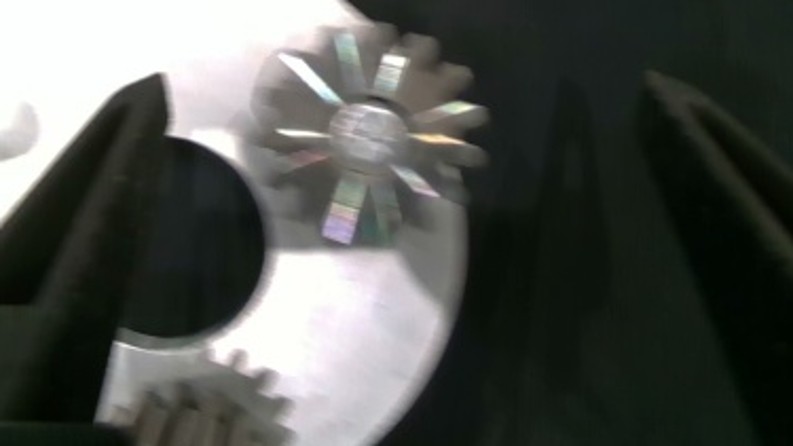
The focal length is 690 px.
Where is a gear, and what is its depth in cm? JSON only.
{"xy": [210, 434], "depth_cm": 15.2}
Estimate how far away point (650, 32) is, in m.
0.16
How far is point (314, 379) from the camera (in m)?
0.16
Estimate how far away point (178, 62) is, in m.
0.15
